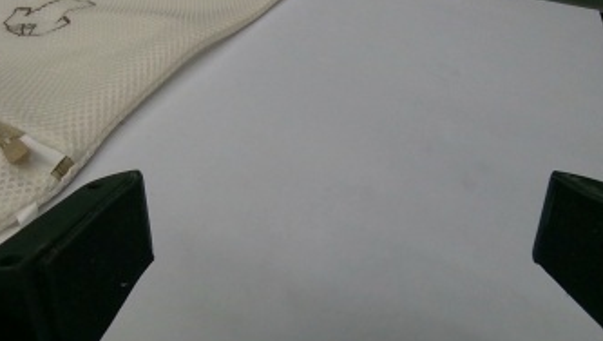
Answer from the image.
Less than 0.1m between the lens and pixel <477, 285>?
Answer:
no
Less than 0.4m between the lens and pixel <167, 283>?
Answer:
yes
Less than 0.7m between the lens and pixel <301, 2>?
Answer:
yes
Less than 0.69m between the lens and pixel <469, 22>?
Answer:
yes
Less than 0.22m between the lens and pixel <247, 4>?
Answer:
no
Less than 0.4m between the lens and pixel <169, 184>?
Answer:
yes
